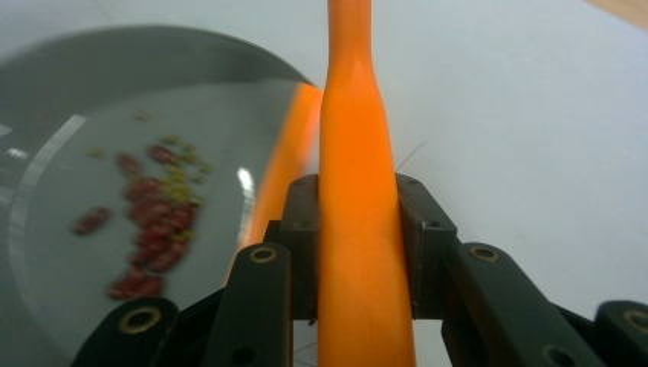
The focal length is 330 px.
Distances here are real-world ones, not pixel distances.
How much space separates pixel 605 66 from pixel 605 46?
0.022 meters

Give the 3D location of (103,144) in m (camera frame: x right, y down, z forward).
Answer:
(-0.118, -0.021, 0.177)

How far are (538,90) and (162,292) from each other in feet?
0.789

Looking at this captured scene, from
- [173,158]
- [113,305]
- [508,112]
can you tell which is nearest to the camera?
[113,305]

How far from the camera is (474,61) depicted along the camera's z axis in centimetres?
22.0

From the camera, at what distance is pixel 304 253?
7.7 centimetres

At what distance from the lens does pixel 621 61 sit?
225 mm

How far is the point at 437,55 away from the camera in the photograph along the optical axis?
0.726 ft

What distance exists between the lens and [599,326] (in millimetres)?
58

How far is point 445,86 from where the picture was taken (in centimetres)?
20.8

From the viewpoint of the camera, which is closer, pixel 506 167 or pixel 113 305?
pixel 113 305

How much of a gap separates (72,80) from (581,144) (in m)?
0.282

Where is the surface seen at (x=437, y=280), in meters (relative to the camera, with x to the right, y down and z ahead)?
(0.027, 0.023, 0.077)

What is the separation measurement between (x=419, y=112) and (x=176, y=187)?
5.54 inches

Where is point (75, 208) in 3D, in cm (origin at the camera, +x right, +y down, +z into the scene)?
(-11.9, 1.2, 15.8)

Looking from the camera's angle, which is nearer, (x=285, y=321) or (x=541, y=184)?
(x=285, y=321)

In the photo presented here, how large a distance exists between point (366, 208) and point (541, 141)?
15.6 cm

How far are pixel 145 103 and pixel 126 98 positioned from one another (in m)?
0.012

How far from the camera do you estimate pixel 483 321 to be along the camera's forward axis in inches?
2.21

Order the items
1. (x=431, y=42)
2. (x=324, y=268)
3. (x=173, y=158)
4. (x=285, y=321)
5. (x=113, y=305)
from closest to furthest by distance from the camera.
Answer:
(x=285, y=321), (x=324, y=268), (x=113, y=305), (x=173, y=158), (x=431, y=42)

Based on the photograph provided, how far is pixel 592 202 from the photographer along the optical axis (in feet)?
0.563

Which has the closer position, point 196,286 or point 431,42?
point 196,286

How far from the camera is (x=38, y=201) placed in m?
0.159
